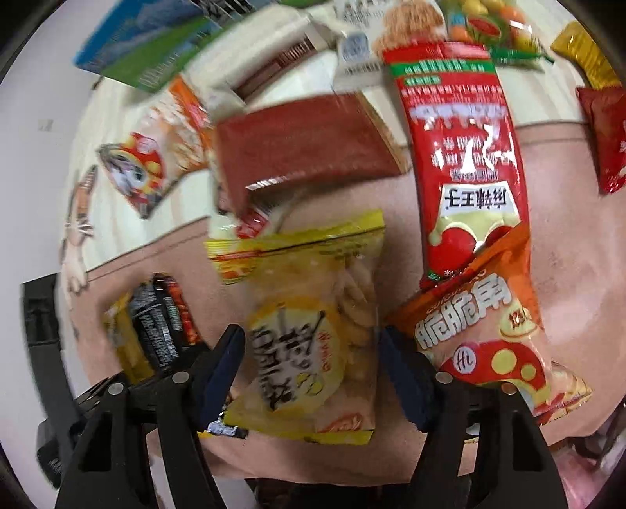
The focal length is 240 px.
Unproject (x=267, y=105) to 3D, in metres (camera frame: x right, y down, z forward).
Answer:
(-0.023, -0.085, 0.107)

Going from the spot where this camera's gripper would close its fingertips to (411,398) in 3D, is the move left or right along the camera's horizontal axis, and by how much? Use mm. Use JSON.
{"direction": "right", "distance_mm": 31}

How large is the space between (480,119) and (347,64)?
0.235 ft

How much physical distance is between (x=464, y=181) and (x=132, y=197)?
0.707 ft

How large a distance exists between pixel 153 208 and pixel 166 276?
0.169 ft

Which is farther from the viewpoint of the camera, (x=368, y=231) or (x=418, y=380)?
(x=368, y=231)

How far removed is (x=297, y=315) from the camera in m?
0.104

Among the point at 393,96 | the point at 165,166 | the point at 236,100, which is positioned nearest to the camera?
the point at 393,96

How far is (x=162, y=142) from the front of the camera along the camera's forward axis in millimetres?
132

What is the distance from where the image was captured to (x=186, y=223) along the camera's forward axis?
13.6 cm

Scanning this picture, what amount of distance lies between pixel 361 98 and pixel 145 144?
158mm

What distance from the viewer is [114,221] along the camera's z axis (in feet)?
0.540

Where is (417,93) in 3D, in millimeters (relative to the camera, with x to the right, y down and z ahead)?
(50, -81, 84)

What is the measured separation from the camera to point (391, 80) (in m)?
0.089

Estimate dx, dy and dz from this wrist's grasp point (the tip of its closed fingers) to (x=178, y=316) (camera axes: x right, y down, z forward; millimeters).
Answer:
(-82, -5, 2)

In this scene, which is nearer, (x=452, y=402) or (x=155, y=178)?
(x=452, y=402)

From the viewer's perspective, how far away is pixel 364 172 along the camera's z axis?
0.102 metres

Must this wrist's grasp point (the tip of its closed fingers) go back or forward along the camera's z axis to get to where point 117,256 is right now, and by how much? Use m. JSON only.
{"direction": "forward", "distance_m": 0.039}

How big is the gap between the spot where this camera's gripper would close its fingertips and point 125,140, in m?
0.223

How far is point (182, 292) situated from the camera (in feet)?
0.459

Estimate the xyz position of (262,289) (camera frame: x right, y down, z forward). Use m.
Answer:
(-0.022, 0.011, 0.112)

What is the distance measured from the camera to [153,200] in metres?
0.142

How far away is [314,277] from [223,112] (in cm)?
10.9

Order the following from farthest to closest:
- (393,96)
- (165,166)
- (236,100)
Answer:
1. (165,166)
2. (236,100)
3. (393,96)

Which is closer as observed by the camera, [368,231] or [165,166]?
[368,231]

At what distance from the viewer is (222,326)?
0.434 ft
